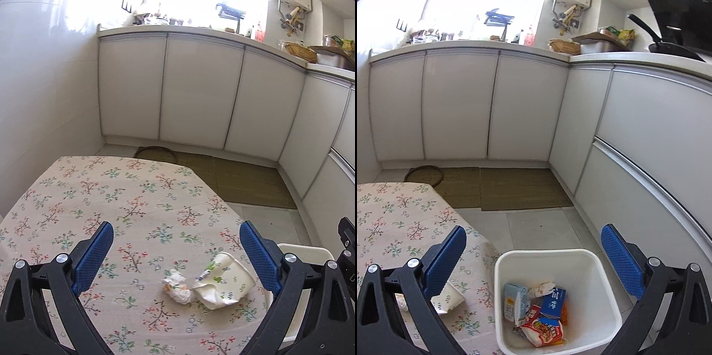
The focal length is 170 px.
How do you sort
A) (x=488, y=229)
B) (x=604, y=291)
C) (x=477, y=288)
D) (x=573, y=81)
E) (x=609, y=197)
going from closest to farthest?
(x=477, y=288) < (x=604, y=291) < (x=609, y=197) < (x=488, y=229) < (x=573, y=81)

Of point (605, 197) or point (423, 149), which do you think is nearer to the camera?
point (605, 197)

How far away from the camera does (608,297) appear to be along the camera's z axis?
0.244 meters

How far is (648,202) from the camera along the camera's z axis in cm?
40.4

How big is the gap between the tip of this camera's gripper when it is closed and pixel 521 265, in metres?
0.247

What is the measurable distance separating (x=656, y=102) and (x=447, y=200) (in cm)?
93.8

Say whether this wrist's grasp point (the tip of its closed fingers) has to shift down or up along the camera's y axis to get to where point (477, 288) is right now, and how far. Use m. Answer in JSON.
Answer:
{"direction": "down", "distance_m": 0.151}

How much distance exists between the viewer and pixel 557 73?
2.663 feet

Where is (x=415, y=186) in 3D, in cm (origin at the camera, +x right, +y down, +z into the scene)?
(-35.4, 2.5, 41.0)

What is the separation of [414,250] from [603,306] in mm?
403

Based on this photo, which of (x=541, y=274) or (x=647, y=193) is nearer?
(x=541, y=274)

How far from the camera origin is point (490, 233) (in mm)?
647

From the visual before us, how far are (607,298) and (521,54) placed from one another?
3.347 feet

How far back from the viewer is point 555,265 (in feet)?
1.134

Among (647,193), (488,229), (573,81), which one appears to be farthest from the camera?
(573,81)

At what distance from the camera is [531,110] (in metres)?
0.904

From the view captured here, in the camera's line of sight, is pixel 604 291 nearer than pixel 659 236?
Yes

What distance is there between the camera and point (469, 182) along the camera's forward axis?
2.965 ft

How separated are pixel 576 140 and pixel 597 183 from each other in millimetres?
254

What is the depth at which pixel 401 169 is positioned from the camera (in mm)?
865

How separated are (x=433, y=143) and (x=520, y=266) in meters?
0.851

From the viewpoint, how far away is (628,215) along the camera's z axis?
18.75 inches

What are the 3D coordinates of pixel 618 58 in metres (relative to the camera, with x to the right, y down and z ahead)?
(0.301, -0.430, 0.436)

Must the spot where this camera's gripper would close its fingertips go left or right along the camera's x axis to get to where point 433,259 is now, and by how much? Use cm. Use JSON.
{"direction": "left", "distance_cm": 5.1}

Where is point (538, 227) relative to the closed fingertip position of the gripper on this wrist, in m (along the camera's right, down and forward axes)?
(0.016, 0.182, 0.595)

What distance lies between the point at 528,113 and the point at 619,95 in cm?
53.9

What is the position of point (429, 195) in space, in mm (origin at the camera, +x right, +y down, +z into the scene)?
(-291, 50, 399)
